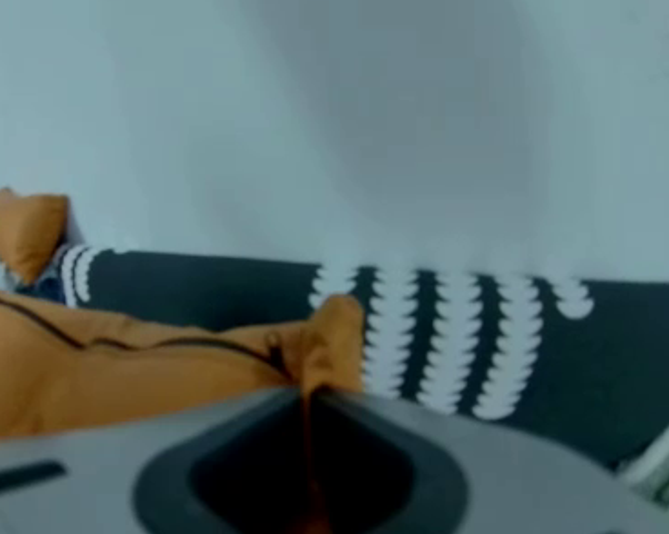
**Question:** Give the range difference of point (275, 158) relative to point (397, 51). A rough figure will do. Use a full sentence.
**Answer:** Behind point (397, 51), at a greater camera distance, sits point (275, 158), by 75 millimeters.

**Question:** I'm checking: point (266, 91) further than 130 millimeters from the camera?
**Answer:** Yep.

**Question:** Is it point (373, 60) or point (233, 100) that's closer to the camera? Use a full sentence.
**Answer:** Weighing point (373, 60) against point (233, 100) for camera distance, the nearer is point (373, 60).

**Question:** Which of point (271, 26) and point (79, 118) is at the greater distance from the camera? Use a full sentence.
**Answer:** Between point (271, 26) and point (79, 118), the greater distance from the camera belongs to point (79, 118).

